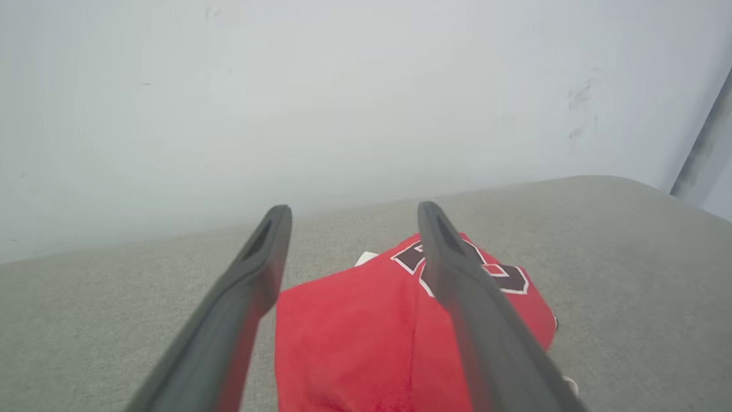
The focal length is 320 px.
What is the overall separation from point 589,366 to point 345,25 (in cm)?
51.4

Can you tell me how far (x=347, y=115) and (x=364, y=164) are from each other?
100 millimetres

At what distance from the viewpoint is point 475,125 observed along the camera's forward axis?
24.97 inches

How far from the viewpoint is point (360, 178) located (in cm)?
62.0

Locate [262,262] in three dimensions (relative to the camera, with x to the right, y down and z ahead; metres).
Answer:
(-0.026, 0.014, 0.081)

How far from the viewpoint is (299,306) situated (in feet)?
0.861

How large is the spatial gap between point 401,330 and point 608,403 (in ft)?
0.531

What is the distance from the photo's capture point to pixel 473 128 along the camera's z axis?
0.636 metres

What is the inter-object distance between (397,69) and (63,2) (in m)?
0.471

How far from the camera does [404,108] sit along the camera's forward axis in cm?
57.5

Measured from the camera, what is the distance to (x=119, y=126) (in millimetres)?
467

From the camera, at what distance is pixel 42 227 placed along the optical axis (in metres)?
0.506

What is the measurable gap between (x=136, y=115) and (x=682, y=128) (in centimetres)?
125.5

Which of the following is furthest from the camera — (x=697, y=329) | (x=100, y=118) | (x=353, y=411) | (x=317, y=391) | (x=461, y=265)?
(x=100, y=118)

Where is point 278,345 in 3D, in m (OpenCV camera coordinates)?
(-0.066, 0.106, 0.247)

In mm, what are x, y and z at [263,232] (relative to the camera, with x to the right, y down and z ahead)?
(-30, 7, 93)

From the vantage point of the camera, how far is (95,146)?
472mm

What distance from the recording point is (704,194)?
2.795ft

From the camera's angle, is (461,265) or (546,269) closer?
(461,265)

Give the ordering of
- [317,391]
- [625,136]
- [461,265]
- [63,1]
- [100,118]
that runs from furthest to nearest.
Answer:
[625,136]
[100,118]
[63,1]
[317,391]
[461,265]

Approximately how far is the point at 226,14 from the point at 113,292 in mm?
379

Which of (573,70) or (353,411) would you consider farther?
(573,70)

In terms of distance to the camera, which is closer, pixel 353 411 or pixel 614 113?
pixel 353 411
